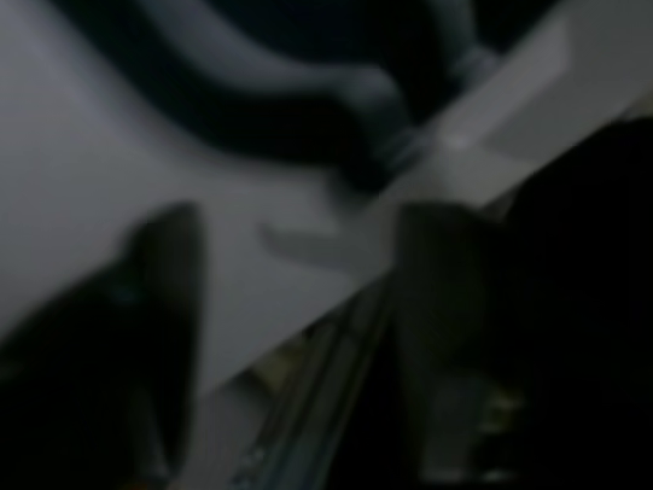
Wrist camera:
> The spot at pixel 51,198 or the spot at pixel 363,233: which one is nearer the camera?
The spot at pixel 363,233
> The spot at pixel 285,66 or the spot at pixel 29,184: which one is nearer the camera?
The spot at pixel 285,66
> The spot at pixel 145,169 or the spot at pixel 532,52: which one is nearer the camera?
The spot at pixel 532,52
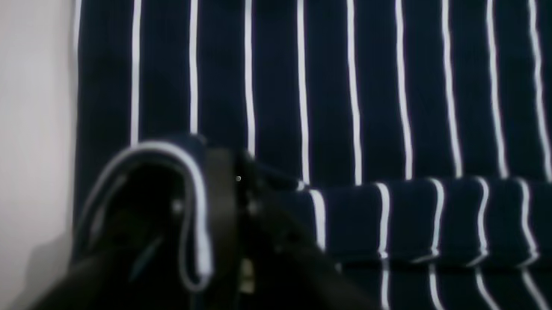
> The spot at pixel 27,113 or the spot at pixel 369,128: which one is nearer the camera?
The spot at pixel 27,113
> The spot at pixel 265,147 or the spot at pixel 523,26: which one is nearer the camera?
The spot at pixel 265,147
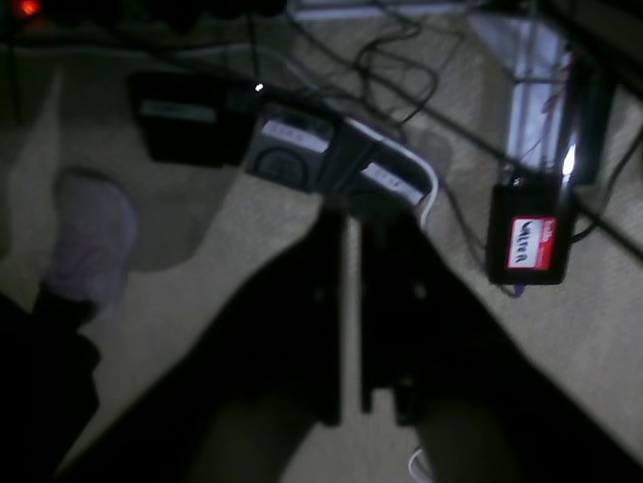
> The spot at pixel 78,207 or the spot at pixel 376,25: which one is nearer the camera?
The spot at pixel 376,25
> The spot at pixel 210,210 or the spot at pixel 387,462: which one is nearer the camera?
The spot at pixel 210,210
